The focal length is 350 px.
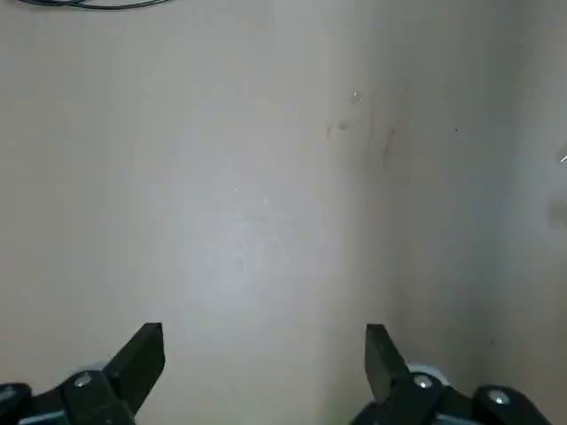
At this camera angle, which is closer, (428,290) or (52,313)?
(428,290)

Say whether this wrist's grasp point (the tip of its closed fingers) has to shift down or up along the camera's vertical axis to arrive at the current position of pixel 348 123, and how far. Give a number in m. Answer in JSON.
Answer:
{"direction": "up", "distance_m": 0.210}

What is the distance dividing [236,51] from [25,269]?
57.0cm

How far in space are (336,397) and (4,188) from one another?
0.738 metres

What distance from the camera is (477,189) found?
590 mm

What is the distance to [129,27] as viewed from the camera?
0.575 m

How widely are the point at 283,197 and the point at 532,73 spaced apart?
17.96 inches

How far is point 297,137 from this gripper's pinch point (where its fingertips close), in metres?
0.476

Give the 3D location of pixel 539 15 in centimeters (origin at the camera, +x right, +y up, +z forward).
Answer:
(40.4, 32.1, 54.3)

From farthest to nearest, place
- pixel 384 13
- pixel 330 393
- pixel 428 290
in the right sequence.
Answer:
pixel 330 393, pixel 428 290, pixel 384 13

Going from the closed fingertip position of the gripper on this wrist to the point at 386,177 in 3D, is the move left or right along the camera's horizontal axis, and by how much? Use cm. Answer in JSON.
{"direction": "right", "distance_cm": 18.4}

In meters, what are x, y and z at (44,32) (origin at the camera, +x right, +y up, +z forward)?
(-0.410, 0.316, 0.582)

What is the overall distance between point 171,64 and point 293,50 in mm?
209

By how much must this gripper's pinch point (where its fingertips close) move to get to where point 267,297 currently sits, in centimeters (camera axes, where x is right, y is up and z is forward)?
(-2.5, -9.9, 48.4)

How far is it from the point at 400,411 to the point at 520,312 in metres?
0.682

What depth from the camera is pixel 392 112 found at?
0.578 meters

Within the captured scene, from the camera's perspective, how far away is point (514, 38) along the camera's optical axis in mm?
550

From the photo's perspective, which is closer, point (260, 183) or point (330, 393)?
point (260, 183)

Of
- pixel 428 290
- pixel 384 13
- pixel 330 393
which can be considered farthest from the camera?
pixel 330 393

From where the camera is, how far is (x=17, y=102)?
0.603 meters

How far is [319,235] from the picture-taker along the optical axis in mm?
617

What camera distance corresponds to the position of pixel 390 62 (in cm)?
56.5

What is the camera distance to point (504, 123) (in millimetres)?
571

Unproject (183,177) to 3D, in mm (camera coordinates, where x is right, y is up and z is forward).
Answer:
(-180, 71, 612)

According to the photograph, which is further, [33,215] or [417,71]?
[33,215]

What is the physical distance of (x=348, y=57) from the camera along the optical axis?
56.7cm

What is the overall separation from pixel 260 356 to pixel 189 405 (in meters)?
0.183
